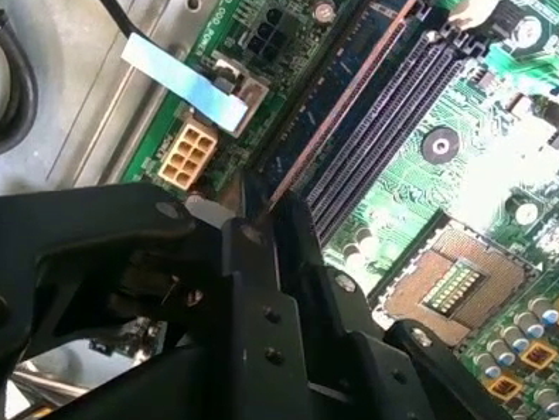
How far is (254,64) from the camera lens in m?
0.160

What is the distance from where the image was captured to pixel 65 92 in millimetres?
174

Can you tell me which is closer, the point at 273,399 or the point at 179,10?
the point at 273,399

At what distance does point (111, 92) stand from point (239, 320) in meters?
0.114

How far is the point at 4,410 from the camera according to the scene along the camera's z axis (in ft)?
0.219

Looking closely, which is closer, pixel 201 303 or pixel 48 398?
pixel 201 303

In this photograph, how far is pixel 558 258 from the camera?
7.88 inches

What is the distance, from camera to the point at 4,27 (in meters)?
0.154

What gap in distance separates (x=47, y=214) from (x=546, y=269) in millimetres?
175

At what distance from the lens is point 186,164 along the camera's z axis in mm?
164

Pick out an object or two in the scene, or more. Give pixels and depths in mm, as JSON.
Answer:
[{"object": "ram", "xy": [334, 112], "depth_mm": 138}]

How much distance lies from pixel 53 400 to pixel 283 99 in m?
0.145

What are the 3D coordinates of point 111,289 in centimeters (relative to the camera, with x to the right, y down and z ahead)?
(-3.1, 1.5, 10.2)

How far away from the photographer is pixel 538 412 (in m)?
0.232

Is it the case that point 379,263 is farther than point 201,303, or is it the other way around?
point 379,263

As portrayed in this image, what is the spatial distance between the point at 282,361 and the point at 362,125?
10.0 cm

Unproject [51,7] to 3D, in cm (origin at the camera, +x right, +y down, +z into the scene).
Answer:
(-6.8, -6.0, 16.3)

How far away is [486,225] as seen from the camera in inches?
7.55
